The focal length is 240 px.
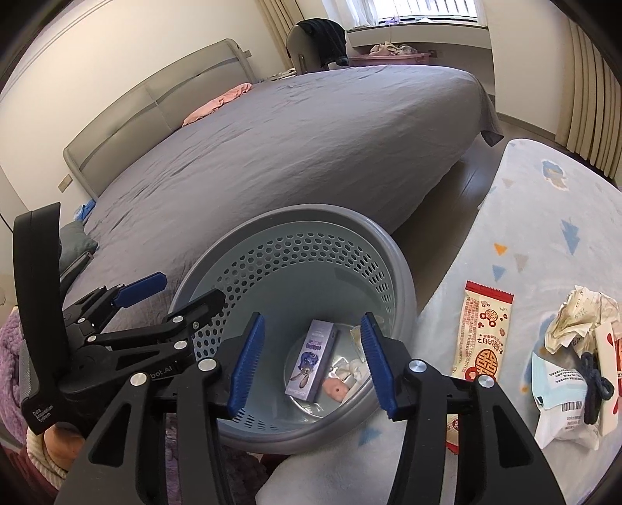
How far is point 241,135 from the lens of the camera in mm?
542

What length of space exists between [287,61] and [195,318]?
3.05m

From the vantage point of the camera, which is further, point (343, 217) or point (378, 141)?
point (378, 141)

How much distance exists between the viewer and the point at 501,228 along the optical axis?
195 mm

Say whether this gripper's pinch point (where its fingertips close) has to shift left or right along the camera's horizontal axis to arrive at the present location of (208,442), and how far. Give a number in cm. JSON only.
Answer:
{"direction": "left", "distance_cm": 2.8}

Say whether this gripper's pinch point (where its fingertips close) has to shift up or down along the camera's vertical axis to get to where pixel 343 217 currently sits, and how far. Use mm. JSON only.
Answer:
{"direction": "up", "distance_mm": 87}

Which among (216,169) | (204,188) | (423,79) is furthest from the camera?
(423,79)

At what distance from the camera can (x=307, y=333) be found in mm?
463

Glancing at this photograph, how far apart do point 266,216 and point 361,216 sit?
0.12 m

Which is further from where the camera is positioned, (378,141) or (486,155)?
(486,155)

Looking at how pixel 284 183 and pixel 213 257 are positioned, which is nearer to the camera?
pixel 213 257

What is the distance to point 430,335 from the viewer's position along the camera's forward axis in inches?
6.49

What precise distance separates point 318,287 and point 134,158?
214.0 centimetres

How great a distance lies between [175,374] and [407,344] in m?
0.15

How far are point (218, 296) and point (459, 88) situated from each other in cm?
87.5

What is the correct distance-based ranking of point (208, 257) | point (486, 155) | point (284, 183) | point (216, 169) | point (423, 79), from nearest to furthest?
point (208, 257) → point (284, 183) → point (216, 169) → point (423, 79) → point (486, 155)

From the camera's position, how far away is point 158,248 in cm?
33.4

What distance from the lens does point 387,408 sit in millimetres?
67

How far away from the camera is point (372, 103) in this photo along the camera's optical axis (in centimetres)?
44.6

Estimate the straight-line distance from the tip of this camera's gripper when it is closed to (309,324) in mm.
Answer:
329

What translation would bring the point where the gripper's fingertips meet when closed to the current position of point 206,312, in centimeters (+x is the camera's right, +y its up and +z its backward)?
(-7.1, 0.5, -1.4)

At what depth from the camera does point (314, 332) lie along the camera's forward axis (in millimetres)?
428

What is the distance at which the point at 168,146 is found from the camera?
3.641 ft

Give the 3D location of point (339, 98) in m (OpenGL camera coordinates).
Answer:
(0.070, 0.436, -0.513)

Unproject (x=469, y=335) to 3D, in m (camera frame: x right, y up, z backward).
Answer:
(0.114, -0.051, -0.141)

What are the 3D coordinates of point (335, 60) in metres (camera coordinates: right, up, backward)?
(0.177, 1.577, -1.328)

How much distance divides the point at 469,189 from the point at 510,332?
38.91 inches
